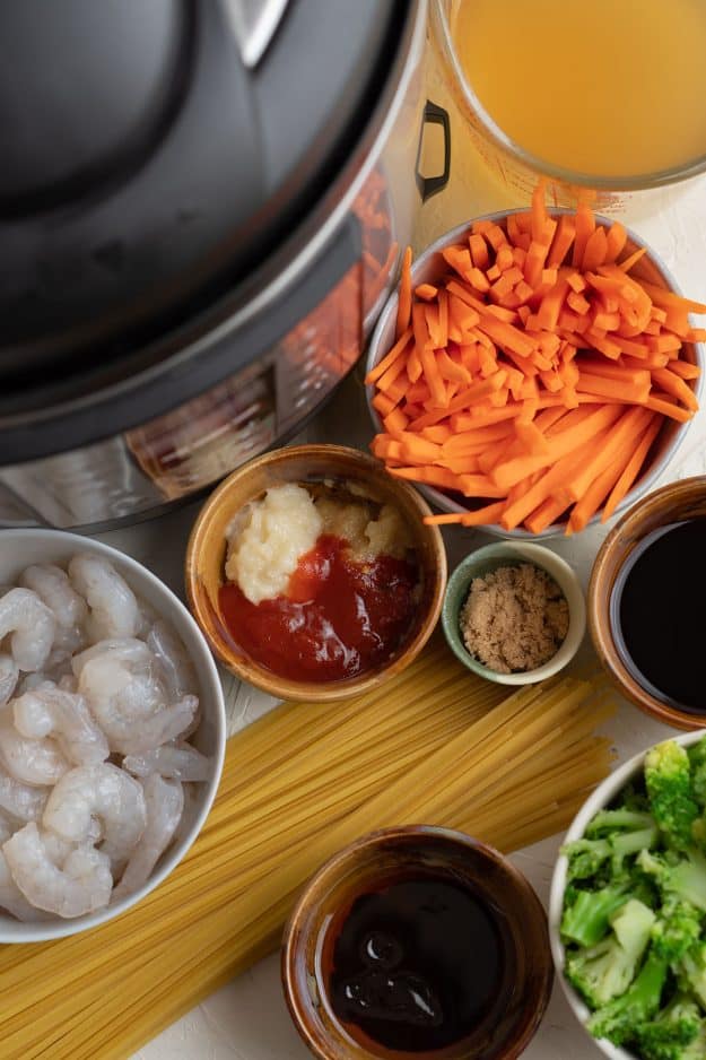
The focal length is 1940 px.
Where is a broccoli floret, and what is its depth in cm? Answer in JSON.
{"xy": [611, 956], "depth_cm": 66.5}
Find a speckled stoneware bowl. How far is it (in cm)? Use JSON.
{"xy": [441, 267], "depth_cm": 71.0}
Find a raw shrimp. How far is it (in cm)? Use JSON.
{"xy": [154, 832], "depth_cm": 69.4}
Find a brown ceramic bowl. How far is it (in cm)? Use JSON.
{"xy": [310, 472], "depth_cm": 73.6}
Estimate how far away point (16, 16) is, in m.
0.487
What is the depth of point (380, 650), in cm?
72.5
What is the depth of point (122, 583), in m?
0.705
